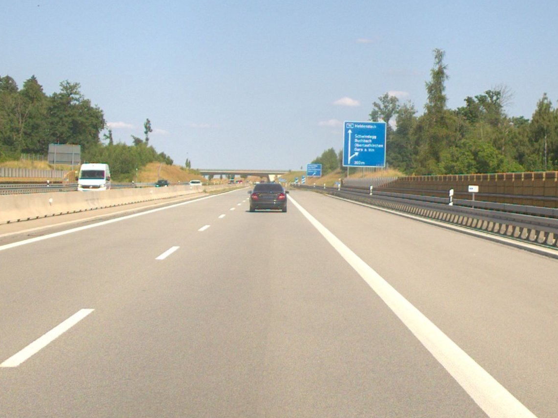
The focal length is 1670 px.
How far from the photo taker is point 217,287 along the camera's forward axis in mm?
23255

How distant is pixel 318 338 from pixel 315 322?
1.57 metres

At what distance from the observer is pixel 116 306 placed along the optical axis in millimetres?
19608

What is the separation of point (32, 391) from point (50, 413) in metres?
1.15

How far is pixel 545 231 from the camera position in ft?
135

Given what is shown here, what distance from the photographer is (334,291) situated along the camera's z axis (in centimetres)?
2225

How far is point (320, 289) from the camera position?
22895 mm

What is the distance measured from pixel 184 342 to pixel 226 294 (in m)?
6.35

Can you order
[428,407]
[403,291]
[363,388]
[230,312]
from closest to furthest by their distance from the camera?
[428,407] → [363,388] → [230,312] → [403,291]

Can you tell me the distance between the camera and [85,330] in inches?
649

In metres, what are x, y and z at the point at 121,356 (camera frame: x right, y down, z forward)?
(-1.33, 1.25, 14.23)

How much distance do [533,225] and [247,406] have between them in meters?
33.7

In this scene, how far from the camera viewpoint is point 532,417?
10.8 m

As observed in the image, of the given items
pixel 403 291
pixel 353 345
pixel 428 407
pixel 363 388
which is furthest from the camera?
pixel 403 291

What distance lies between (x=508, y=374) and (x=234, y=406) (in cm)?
290

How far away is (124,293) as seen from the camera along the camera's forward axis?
71.2ft

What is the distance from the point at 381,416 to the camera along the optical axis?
1082cm

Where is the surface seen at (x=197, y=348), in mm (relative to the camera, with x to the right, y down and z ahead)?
(-724, 1236, 14861)

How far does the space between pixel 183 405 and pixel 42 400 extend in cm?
98

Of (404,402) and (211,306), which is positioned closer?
(404,402)

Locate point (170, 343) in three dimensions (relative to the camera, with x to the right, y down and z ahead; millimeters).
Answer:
(-998, 1234, 15424)

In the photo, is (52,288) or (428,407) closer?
(428,407)

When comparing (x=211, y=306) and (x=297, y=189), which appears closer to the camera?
(x=211, y=306)
